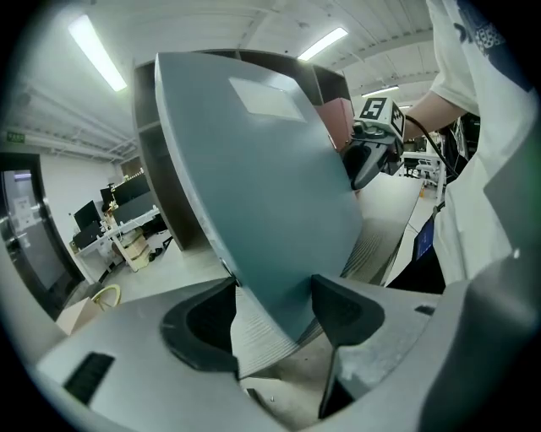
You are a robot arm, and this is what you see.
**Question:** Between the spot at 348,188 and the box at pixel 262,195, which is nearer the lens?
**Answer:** The box at pixel 262,195 sits closer.

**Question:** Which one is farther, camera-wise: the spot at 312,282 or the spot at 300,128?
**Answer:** The spot at 300,128 is farther.

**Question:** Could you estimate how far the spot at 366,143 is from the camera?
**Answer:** Its depth is about 0.201 m.

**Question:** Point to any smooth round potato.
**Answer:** I can't spot any smooth round potato.

